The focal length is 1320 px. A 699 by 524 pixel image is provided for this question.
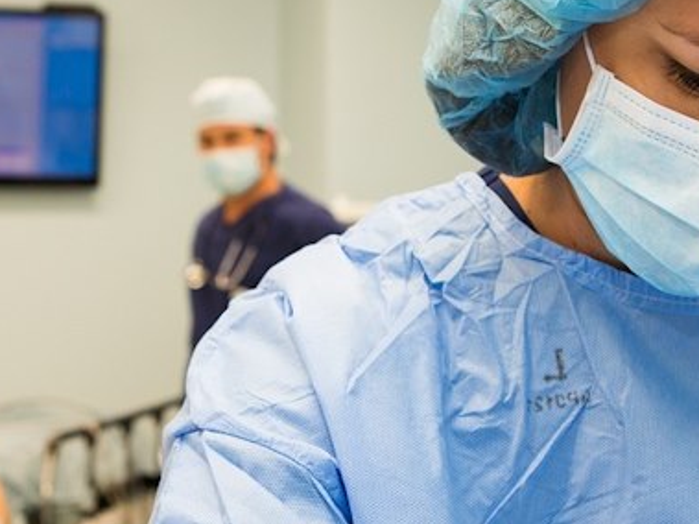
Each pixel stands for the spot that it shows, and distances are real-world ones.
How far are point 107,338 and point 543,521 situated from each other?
408cm

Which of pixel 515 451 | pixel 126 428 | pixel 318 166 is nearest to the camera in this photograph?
pixel 515 451

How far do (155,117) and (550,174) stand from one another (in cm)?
395

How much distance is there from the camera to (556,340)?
0.89 metres

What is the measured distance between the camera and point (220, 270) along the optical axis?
3.53 metres

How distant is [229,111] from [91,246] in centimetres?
139

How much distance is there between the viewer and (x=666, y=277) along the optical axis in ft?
2.94

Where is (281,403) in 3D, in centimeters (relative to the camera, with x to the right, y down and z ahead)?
(-4, 9, 81)

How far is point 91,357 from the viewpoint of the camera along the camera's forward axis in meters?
4.76

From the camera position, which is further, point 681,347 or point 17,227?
point 17,227

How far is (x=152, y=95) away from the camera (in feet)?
15.8

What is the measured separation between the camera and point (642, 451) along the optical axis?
860 millimetres

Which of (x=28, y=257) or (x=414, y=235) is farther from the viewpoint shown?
(x=28, y=257)

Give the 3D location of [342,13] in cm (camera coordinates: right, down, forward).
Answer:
(-3, -84, 448)

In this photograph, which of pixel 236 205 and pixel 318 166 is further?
pixel 318 166

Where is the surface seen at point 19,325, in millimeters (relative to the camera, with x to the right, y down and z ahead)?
(-1185, 228, 4662)

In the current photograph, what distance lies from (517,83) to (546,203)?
10cm

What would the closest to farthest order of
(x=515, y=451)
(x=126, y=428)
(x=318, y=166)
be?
(x=515, y=451) < (x=126, y=428) < (x=318, y=166)

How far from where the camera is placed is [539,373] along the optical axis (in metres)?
0.88

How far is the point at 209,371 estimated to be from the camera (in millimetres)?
835

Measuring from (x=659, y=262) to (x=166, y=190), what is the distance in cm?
406

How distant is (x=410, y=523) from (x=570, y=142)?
0.95 ft

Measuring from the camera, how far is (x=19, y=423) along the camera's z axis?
11.0 feet
